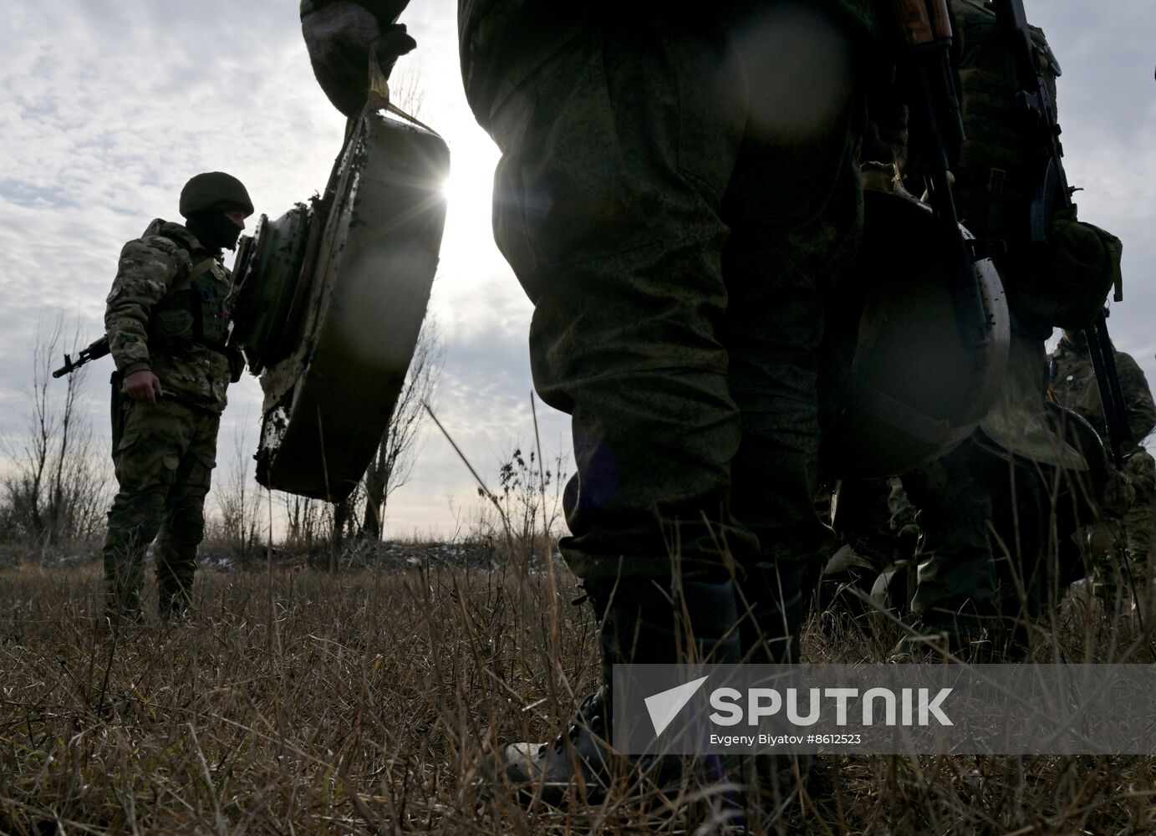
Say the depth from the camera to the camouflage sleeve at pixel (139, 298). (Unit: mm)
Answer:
3549 mm
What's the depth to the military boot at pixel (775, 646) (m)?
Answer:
1.282 m
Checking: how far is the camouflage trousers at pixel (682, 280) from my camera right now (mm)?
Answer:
1160 mm
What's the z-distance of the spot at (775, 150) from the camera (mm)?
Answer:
1295 mm
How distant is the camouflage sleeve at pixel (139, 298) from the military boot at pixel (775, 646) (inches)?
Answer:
115.5 in
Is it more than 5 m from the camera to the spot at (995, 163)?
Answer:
No
